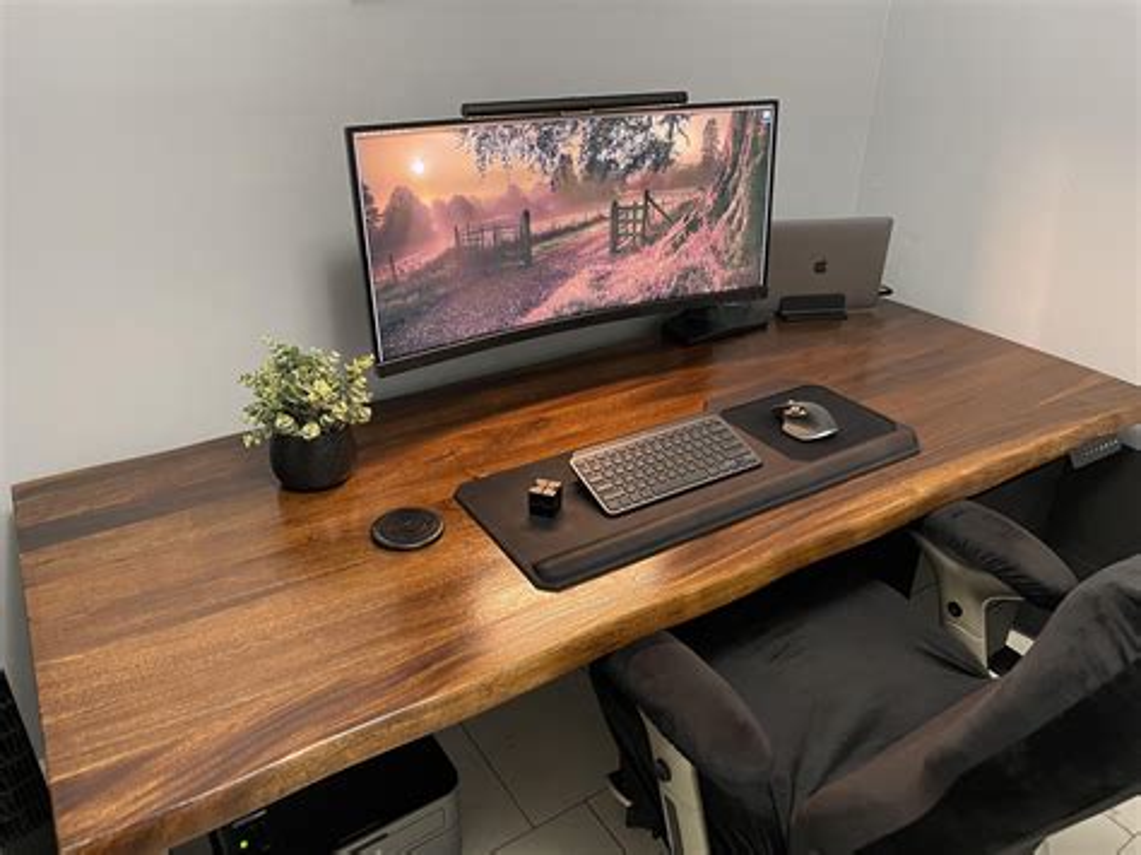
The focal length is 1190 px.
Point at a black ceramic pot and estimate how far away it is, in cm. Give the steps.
Location: (314, 461)
Edges: (270, 463), (355, 456)
Size in pixels = √((355 - 270)² + (463 - 456)²) = 85 px
Real size ≈ 13.5 cm
Distance = focal length × real size / size in pixels = 1190 × 13.5 / 85 = 189.0 cm
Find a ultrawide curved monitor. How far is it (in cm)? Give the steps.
Location: (559, 222)
Edges: (362, 251), (771, 189)
Size in pixels = √((771 - 362)² + (251 - 189)²) = 414 px
Real size ≈ 74.0 cm
Distance = focal length × real size / size in pixels = 1190 × 74.0 / 414 = 212.7 cm
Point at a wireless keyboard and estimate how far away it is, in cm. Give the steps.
Location: (663, 463)
Edges: (583, 480), (745, 444)
Size in pixels = √((745 - 583)² + (480 - 444)²) = 166 px
Real size ≈ 26.9 cm
Distance = focal length × real size / size in pixels = 1190 × 26.9 / 166 = 192.8 cm
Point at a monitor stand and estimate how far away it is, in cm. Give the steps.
Location: (716, 321)
Edges: (665, 331), (771, 314)
Size in pixels = √((771 - 665)² + (331 - 314)²) = 107 px
Real size ≈ 22.7 cm
Distance = focal length × real size / size in pixels = 1190 × 22.7 / 107 = 252.5 cm
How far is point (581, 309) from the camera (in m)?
2.215
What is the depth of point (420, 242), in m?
1.970
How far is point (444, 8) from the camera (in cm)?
205.5
